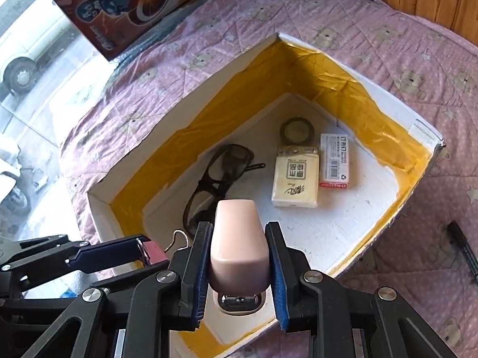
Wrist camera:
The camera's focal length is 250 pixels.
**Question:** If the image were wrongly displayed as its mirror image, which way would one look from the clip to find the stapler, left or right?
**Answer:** left

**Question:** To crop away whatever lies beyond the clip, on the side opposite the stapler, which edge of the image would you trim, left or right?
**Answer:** left

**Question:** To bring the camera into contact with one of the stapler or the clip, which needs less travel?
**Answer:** the stapler

